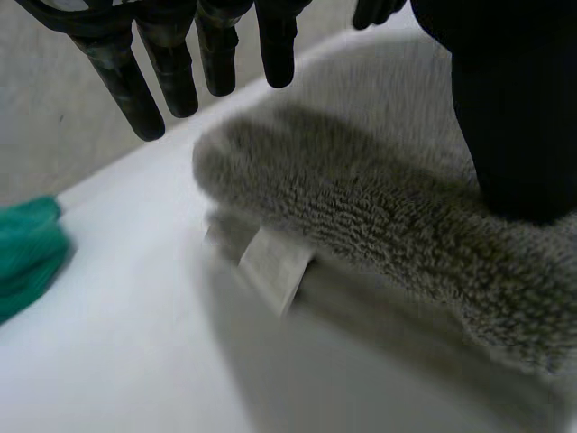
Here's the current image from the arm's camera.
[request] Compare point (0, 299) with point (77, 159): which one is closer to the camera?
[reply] point (0, 299)
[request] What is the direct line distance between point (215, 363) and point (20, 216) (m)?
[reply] 0.353
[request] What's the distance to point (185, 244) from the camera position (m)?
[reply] 0.260
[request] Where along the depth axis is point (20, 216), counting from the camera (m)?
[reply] 0.387
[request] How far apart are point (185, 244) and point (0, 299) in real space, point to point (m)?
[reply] 0.151
